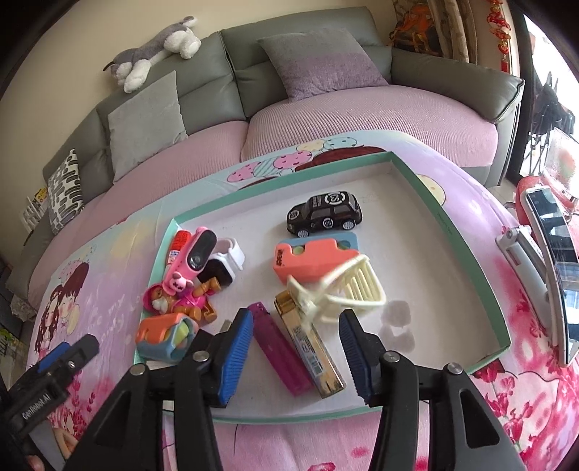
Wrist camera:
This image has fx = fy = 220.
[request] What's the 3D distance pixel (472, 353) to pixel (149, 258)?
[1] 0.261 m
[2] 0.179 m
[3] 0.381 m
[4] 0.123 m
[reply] [3]
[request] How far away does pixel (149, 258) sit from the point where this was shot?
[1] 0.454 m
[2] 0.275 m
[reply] [2]
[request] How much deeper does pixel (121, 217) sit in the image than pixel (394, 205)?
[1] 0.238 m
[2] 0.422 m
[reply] [1]
